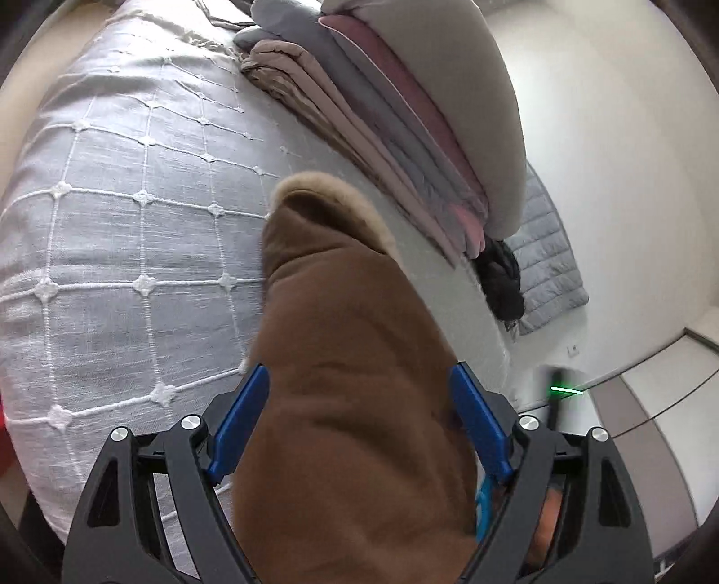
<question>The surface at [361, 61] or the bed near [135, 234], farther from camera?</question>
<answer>the surface at [361, 61]</answer>
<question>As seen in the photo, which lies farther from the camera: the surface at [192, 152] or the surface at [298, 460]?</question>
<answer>the surface at [192, 152]</answer>
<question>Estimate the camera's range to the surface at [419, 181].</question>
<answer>0.672 m</answer>
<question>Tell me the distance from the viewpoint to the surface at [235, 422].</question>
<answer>0.080 m</answer>
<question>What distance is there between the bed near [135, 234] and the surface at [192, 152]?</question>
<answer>0.128 m</answer>
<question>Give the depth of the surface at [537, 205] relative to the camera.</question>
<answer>1.617 m</answer>
